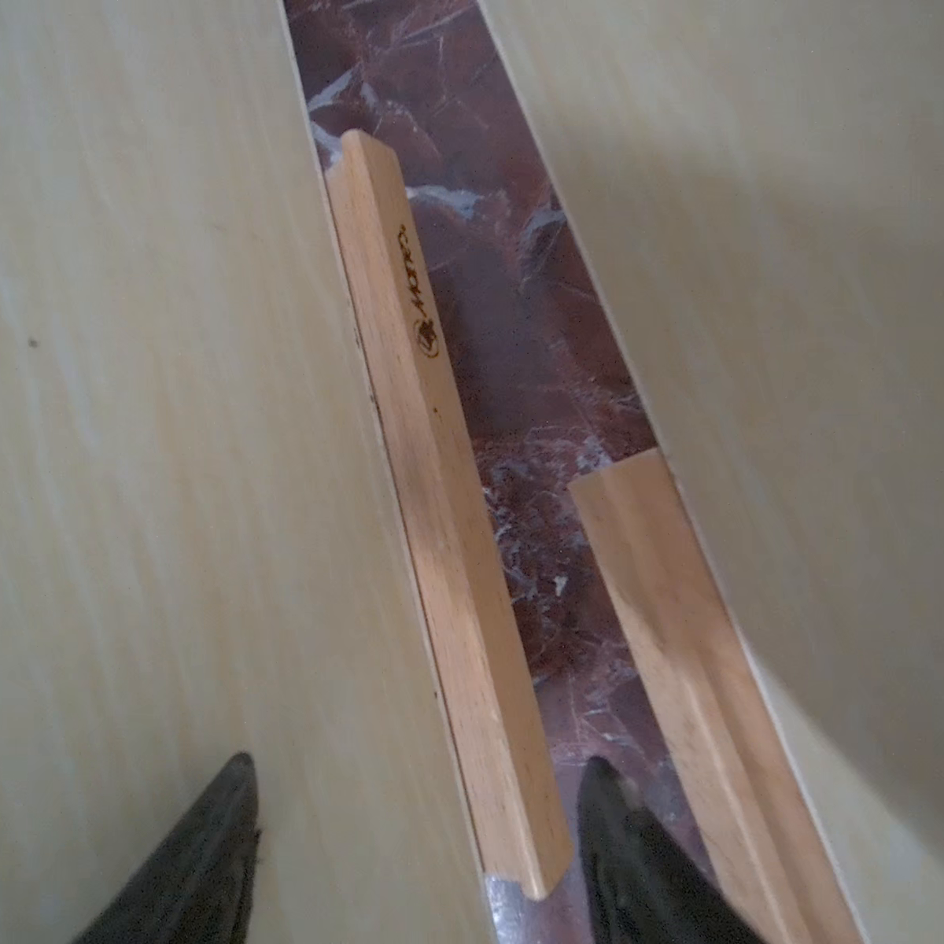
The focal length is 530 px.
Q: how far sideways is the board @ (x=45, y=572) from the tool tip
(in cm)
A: Taken left-right from the claw, the board @ (x=45, y=572) is located 5.8 centimeters to the left.
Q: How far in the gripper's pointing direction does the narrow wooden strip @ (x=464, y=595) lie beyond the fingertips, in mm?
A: The forward distance from the fingertips along the approach axis to the narrow wooden strip @ (x=464, y=595) is 43 millimeters.
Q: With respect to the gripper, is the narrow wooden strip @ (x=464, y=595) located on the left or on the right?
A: In this image, the narrow wooden strip @ (x=464, y=595) sits on the gripper's right.
